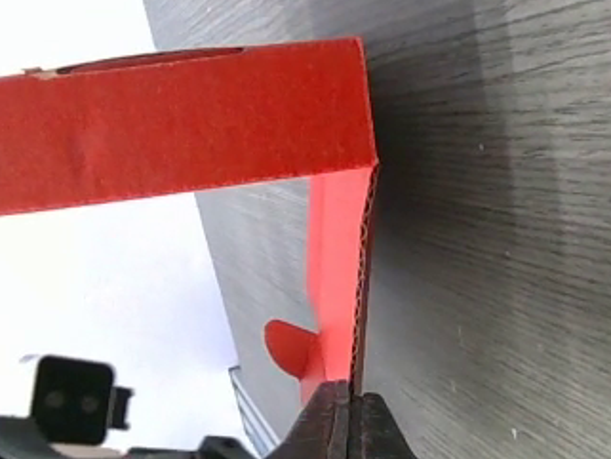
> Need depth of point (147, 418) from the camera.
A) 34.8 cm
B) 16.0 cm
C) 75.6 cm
C
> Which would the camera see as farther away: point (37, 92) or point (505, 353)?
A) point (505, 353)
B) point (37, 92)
A
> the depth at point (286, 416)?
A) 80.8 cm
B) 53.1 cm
B
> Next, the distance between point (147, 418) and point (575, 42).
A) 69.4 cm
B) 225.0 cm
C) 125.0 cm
A
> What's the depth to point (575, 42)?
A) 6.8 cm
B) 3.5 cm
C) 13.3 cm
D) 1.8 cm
C
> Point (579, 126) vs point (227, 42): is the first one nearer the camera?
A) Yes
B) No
A
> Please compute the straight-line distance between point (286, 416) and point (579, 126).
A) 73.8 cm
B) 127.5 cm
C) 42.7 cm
C
